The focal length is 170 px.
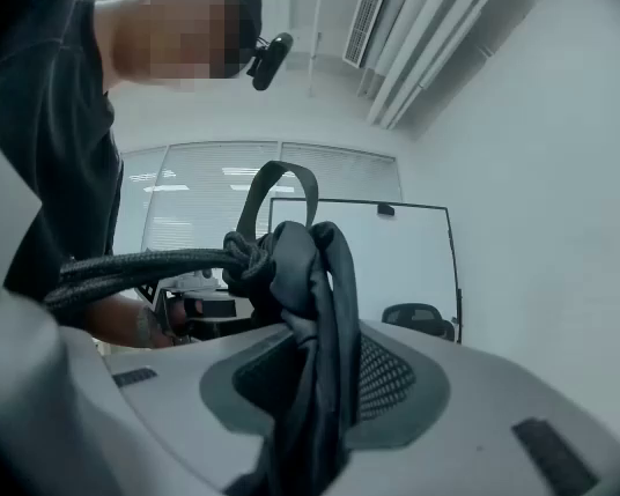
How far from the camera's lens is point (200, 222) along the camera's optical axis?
1300 mm

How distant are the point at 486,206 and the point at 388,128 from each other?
1.286 meters

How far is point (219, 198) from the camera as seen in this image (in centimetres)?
133.7

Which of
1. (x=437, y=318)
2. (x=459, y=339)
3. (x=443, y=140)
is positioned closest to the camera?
(x=437, y=318)

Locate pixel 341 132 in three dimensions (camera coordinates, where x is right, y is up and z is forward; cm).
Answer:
(29.8, 113.4, 147.6)

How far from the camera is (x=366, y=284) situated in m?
0.958

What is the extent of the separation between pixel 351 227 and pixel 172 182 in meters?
1.607

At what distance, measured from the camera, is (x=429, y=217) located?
3.343 feet

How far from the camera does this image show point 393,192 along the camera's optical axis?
1453 millimetres

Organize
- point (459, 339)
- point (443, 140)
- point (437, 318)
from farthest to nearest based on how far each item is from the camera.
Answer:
point (443, 140), point (459, 339), point (437, 318)

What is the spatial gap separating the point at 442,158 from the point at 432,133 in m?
0.331

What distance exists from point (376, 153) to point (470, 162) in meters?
0.842

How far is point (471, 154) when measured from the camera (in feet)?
2.846

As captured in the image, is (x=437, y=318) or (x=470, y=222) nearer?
(x=437, y=318)

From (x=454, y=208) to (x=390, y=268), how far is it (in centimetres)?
82.5

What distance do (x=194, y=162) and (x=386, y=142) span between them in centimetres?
189.4

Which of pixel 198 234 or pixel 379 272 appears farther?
pixel 198 234

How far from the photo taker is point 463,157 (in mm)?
952

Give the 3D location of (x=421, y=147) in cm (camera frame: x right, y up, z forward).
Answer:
(116.1, 104.8, 143.4)

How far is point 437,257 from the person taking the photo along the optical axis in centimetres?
98.2

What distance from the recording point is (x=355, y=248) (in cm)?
98.7

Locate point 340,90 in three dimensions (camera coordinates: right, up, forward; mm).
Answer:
(324, 1825, 1548)
